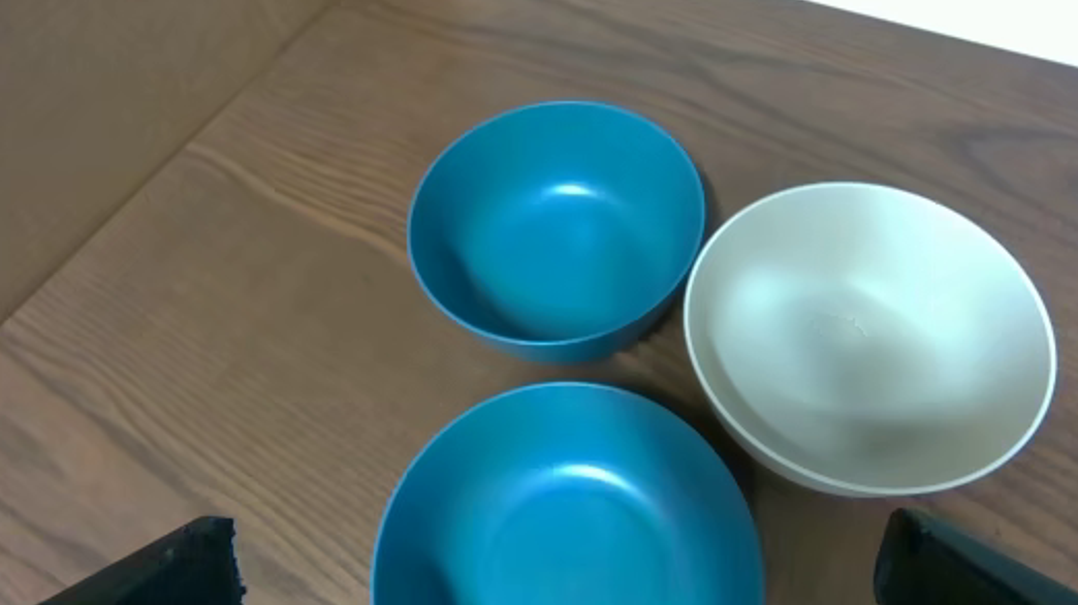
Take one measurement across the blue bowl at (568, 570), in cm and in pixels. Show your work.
Physical span ~ 16.7 cm
Opposite edges: (381, 532), (754, 532)
Span in the image = 754 - 381 = 373 px
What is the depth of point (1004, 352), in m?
0.326
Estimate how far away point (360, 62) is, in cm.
56.1
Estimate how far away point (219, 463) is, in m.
0.397
